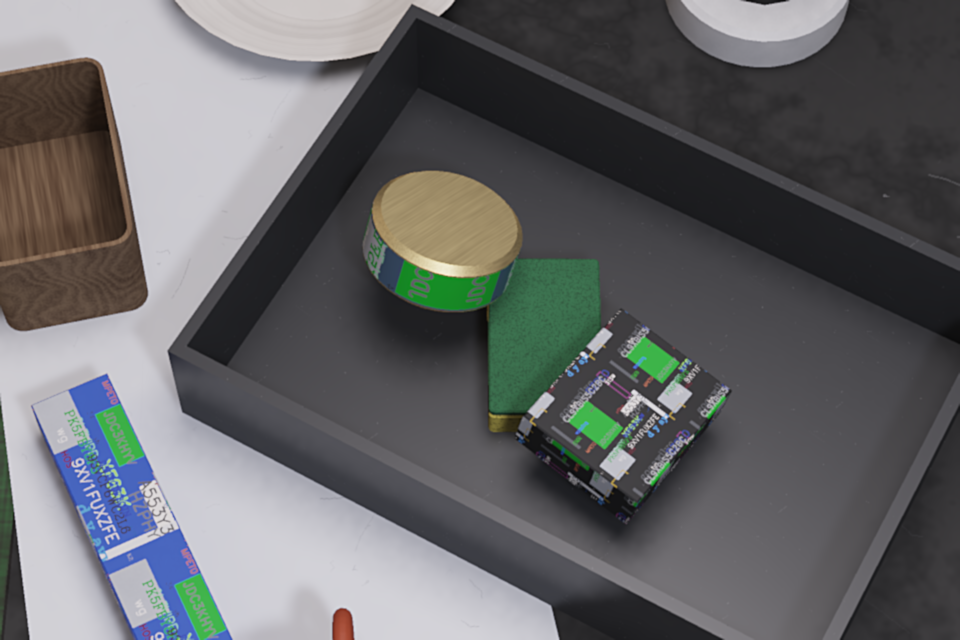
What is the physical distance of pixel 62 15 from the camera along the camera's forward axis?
4.592 ft

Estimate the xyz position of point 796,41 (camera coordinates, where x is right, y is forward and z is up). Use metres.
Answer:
(0.190, 1.364, 0.167)

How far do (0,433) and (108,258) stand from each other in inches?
30.70

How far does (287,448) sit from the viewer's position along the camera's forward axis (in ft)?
4.044

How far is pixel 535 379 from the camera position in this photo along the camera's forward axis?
1250 mm

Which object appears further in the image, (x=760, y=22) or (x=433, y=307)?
(x=760, y=22)

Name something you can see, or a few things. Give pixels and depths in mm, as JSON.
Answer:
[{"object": "can", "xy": [442, 241], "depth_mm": 1232}]

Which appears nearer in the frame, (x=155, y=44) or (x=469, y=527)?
(x=469, y=527)

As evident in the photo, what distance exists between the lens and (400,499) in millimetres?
1207

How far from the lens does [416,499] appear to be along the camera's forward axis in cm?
119.5

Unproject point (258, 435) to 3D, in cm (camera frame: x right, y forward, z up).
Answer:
(-12.1, 123.9, -6.3)

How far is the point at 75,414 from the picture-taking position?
4.040 feet

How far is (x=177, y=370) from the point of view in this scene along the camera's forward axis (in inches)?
48.12

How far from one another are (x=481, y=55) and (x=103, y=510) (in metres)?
0.339

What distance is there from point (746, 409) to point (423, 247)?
0.678 feet

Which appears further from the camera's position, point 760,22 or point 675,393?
point 760,22

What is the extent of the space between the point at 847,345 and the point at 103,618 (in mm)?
443

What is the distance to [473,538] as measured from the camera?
3.931 feet
